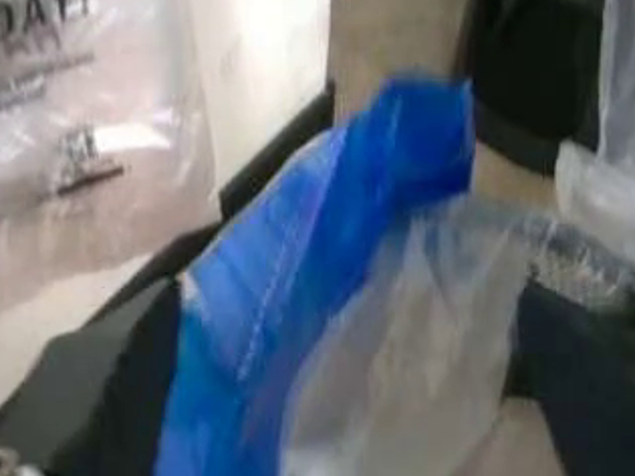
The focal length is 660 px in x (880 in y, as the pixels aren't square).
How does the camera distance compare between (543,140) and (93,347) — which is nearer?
(93,347)

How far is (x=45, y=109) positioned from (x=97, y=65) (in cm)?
3.3

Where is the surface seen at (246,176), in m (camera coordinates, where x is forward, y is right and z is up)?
(0.721, -0.076, 0.048)

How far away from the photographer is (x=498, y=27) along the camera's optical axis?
0.80m

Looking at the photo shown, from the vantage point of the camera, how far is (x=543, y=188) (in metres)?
0.80

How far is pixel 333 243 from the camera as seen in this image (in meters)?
0.15

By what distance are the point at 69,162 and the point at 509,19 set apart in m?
0.58

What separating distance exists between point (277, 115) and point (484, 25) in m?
0.27

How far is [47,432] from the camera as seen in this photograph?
0.289 feet

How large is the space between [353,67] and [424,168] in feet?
2.56

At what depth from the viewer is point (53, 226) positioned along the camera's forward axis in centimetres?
36.6

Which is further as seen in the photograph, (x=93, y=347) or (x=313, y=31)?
(x=313, y=31)

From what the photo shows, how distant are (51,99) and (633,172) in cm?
58.5

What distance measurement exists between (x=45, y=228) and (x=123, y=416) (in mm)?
290

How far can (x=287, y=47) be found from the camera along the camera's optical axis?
0.71 metres

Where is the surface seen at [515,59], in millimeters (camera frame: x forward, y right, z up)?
(792, 232, 154)

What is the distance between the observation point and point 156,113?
1.216ft

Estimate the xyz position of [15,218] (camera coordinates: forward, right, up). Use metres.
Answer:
(0.352, -0.164, 0.007)

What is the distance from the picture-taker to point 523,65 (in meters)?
0.79

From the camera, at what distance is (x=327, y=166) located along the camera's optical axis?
0.15 metres
